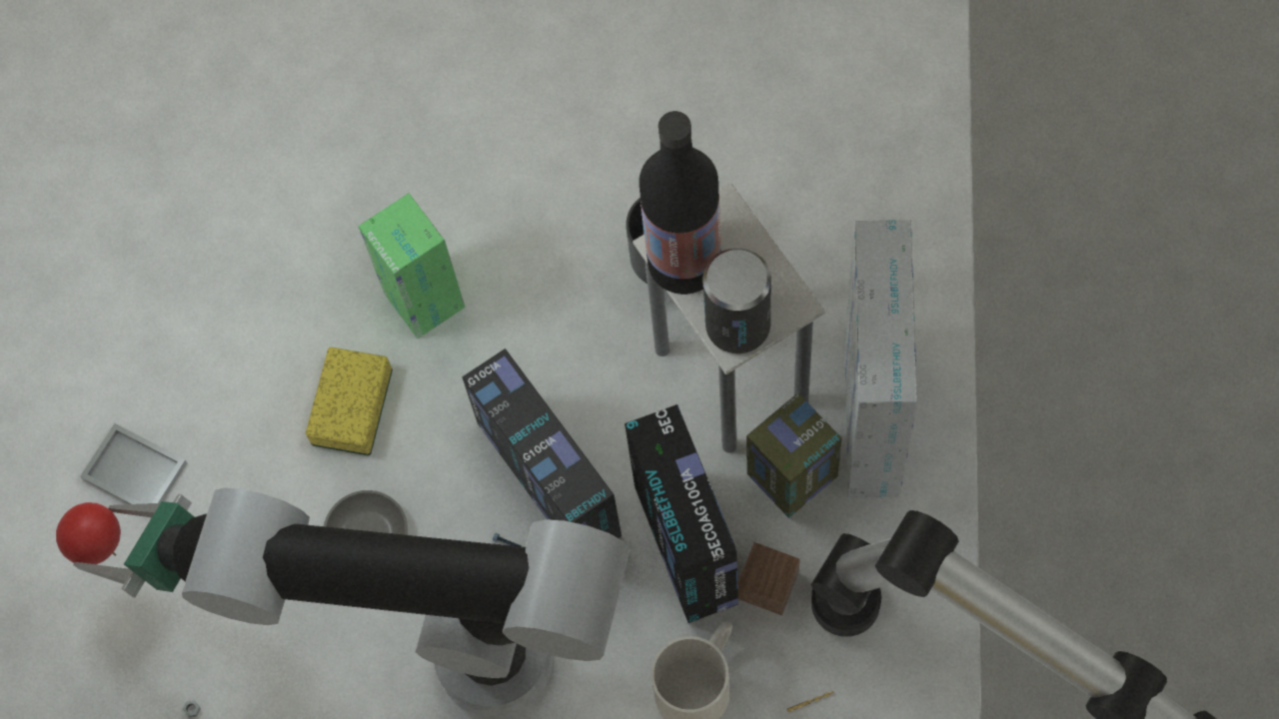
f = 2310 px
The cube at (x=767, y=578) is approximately 0.06 m in width.
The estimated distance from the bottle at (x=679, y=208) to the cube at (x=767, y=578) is 0.50 m.
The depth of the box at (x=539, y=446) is 2.44 m.
